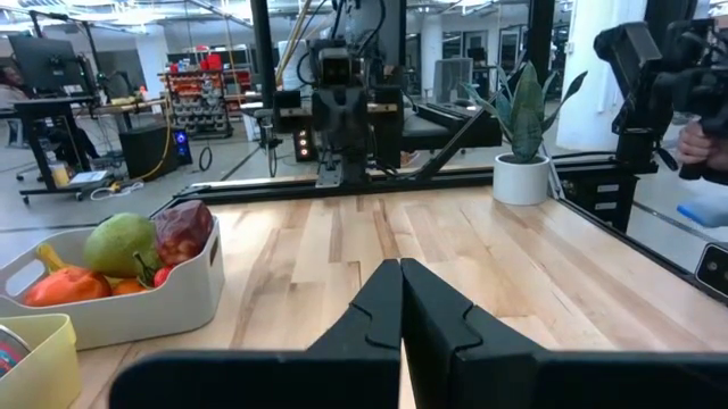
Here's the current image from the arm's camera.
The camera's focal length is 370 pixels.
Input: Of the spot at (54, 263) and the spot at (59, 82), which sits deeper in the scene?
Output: spot at (59, 82)
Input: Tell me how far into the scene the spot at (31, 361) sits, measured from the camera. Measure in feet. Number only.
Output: 0.9
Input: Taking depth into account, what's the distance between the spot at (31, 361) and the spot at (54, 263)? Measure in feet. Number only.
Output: 0.6
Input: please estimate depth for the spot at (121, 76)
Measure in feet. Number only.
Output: 13.3
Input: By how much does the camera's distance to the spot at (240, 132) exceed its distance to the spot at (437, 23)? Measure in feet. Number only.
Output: 4.9
